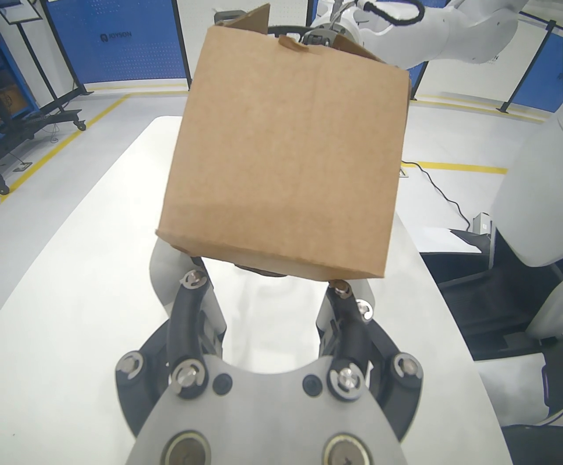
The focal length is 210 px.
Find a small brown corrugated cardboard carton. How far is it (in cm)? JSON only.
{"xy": [284, 178], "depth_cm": 7.6}
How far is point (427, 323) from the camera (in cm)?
26.4
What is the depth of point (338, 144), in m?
0.077
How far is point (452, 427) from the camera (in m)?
0.190
